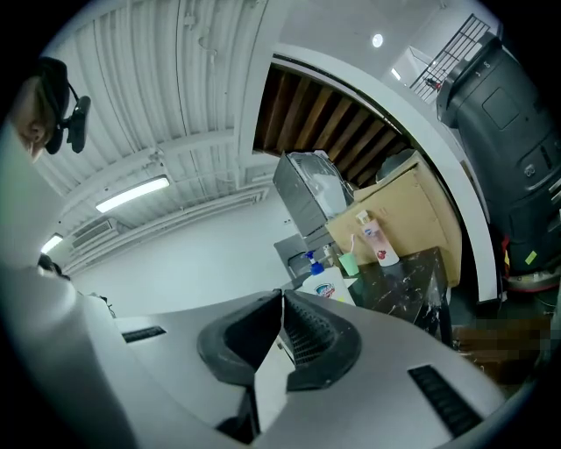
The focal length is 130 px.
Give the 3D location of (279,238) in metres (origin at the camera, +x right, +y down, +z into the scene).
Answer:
(-0.085, 0.315, 2.937)

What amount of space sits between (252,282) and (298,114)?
2863 mm

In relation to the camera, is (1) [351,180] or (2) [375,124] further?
(1) [351,180]

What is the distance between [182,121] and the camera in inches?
43.51

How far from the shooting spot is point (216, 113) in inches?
49.27

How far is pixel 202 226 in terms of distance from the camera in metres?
2.524

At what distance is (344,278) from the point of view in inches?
21.74

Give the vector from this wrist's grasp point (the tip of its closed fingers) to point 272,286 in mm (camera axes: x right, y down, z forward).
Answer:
(-208, 1187, 2373)

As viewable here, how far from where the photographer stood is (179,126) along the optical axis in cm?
114.1

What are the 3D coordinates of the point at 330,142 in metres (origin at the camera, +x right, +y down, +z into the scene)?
(0.736, -1.255, 1.779)

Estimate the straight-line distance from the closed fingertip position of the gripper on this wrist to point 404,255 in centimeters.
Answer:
54.4

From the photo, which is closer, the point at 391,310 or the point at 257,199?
the point at 391,310

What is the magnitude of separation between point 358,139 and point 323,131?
1.870 ft

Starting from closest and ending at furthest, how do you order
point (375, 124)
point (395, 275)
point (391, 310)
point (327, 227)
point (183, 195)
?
point (391, 310) < point (395, 275) < point (327, 227) < point (375, 124) < point (183, 195)

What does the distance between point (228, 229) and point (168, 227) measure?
1243 mm

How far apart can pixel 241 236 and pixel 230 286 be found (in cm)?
102.7

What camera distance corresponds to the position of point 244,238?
2.715 metres

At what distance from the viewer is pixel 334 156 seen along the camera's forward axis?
6.329 ft

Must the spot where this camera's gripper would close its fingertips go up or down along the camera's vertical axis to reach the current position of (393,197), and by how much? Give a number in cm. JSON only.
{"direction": "up", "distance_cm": 13.8}

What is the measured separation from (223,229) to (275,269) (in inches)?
54.14

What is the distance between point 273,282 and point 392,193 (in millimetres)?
2573

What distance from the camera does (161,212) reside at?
7.095 feet

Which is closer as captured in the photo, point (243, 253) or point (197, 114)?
point (197, 114)

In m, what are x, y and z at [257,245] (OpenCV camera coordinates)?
(-0.542, 0.444, 2.732)

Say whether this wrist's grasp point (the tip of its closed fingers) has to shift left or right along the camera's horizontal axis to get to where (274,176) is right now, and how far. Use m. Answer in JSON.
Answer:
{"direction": "left", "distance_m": 0.093}

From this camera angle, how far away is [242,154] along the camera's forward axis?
1802mm

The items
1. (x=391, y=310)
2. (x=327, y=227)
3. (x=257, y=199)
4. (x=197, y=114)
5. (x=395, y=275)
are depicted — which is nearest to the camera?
(x=391, y=310)
